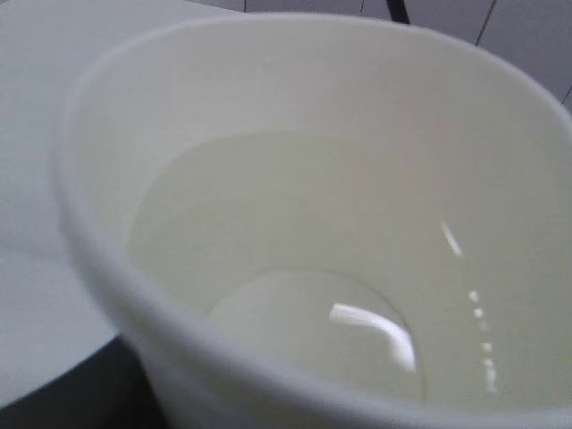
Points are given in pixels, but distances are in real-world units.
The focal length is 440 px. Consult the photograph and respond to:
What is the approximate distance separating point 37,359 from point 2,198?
0.141 metres

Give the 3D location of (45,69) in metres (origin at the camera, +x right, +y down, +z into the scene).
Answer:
(-0.255, -0.138, 0.469)

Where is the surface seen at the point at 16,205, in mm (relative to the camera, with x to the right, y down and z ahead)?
(-192, 3, 316)

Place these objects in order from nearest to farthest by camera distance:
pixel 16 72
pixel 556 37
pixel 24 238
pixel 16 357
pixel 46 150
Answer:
pixel 16 357 < pixel 24 238 < pixel 46 150 < pixel 16 72 < pixel 556 37

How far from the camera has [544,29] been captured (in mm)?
705

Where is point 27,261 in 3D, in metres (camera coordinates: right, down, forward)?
(-0.163, 0.039, 0.279)

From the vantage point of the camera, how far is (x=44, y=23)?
557 mm

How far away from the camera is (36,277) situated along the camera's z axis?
0.272 m

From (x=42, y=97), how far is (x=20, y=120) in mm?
42

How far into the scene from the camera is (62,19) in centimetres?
57.2

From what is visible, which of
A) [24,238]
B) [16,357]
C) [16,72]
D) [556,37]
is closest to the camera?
[16,357]

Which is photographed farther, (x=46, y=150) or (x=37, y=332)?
(x=46, y=150)

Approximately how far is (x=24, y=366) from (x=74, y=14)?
508mm

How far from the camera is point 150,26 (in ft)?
1.928

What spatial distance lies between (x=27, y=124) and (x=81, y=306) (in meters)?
0.213

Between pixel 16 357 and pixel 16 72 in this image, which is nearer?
pixel 16 357

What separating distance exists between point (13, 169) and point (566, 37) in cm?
77.9

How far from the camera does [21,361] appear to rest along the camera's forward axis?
231mm

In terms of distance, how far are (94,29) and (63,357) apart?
18.04 inches

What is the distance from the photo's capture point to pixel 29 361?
0.759 ft

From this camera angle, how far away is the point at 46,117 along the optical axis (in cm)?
40.3

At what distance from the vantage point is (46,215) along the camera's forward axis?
0.311 m

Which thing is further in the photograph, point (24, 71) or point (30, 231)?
point (24, 71)
